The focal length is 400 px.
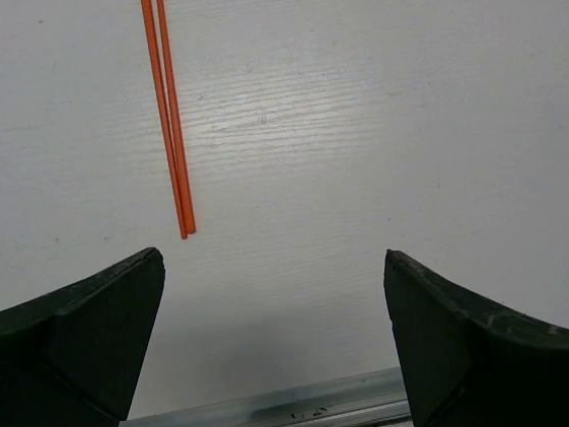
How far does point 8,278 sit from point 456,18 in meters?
0.39

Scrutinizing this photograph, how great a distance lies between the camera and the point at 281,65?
29.8 centimetres

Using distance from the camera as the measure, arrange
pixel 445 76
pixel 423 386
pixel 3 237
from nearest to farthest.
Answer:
pixel 423 386 → pixel 3 237 → pixel 445 76

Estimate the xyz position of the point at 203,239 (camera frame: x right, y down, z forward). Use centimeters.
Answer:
(-5.9, 1.9, 29.3)

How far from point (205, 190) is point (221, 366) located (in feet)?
0.43

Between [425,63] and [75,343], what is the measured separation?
0.31 m

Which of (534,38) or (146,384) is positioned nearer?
(146,384)

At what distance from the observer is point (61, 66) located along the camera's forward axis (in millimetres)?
284

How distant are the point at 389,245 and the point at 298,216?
7.4 cm

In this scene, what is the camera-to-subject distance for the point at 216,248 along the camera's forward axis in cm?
29.3

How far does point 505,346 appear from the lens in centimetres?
6.7

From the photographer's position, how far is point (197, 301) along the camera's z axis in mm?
292

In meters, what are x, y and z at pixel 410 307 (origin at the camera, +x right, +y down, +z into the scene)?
(0.037, 0.028, 0.118)

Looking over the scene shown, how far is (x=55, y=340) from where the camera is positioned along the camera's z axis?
8.1 centimetres

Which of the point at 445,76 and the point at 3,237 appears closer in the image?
the point at 3,237

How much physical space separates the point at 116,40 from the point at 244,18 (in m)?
0.10

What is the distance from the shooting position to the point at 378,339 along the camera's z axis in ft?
1.00

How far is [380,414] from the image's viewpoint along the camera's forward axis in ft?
0.99

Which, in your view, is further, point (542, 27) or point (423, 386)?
point (542, 27)

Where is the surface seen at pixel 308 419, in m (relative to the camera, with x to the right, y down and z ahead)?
(0.018, 0.156, 0.299)

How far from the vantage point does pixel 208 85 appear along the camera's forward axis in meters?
0.29

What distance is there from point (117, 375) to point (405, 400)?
261mm

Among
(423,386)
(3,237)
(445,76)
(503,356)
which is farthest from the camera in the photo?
(445,76)
